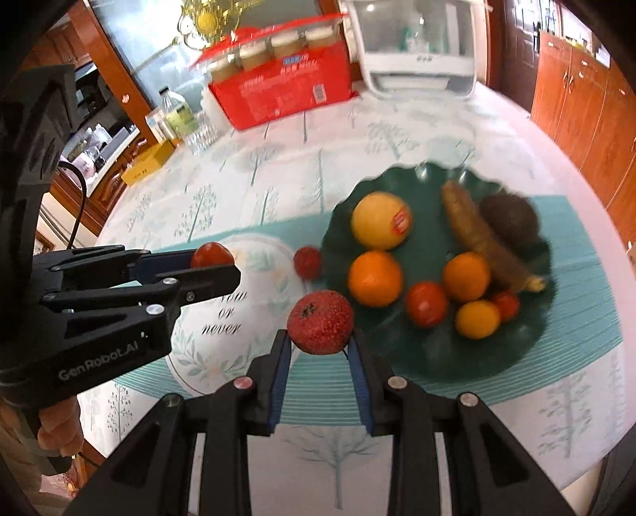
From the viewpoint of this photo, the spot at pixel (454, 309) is 18.8cm away.
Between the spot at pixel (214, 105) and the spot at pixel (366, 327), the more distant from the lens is the spot at pixel (214, 105).
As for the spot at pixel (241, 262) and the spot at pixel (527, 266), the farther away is the spot at pixel (241, 262).
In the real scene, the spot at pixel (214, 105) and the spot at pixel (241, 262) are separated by 48.4cm, point to point.
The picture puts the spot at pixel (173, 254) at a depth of 13.2cm.
